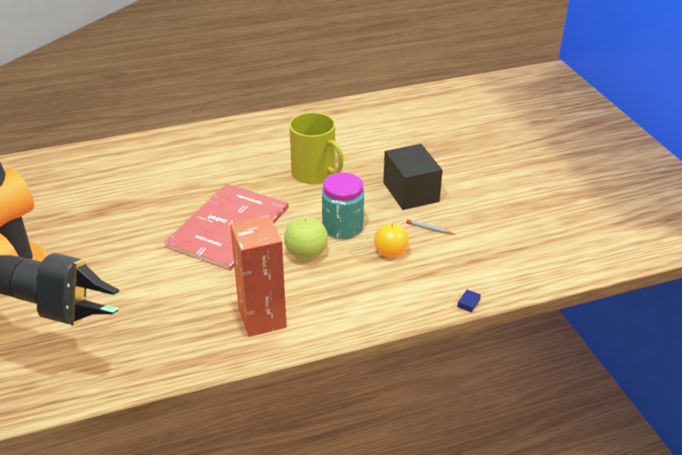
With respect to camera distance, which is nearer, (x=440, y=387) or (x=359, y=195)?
(x=359, y=195)

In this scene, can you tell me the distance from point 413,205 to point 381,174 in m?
0.127

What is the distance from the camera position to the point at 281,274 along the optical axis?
1.302m

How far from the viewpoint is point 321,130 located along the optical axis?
1712mm

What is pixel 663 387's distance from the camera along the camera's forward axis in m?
1.984

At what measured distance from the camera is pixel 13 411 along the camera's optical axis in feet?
4.065

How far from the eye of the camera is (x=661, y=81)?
177.0cm

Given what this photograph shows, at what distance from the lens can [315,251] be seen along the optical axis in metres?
1.475

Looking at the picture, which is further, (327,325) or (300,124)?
(300,124)

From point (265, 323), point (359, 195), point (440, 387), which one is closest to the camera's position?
point (265, 323)

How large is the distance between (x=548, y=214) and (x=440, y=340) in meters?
0.763

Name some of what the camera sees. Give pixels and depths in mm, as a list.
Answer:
- jar [343,205]: 1502 mm
- box [259,274]: 1287 mm

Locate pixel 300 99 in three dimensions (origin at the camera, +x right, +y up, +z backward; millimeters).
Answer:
(-160, 500, -3313)

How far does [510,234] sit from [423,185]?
186 mm

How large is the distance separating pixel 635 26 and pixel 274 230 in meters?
1.004

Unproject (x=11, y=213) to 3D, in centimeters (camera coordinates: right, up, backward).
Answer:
(-53.2, 2.2, -136.4)

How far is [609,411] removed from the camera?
82.80 inches

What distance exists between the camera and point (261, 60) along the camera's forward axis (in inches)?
140.60
